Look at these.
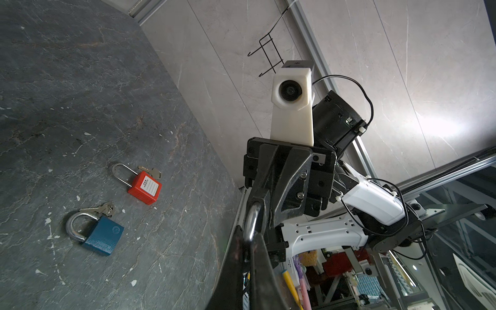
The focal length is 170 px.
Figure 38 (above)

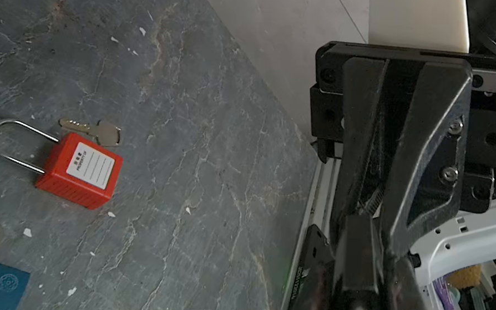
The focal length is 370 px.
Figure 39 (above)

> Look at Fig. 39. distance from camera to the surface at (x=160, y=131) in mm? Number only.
441
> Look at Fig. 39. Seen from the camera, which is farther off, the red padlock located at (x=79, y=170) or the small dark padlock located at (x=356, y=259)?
red padlock
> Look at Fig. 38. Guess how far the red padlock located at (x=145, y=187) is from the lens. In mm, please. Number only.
308
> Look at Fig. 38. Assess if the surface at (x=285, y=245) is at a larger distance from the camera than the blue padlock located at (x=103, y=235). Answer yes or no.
Yes.
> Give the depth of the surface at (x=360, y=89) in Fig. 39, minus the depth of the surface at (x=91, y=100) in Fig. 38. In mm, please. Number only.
-172
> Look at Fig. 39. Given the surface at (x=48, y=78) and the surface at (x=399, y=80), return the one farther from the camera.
surface at (x=48, y=78)
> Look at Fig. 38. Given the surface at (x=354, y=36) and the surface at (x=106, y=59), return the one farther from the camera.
surface at (x=354, y=36)
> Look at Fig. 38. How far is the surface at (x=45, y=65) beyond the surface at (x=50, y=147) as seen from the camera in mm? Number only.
39
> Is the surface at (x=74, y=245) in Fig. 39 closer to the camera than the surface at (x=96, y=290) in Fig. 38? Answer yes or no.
No.
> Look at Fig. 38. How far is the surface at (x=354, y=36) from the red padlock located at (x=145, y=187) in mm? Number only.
718
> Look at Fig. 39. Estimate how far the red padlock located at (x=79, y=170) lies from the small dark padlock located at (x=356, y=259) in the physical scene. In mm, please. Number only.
286
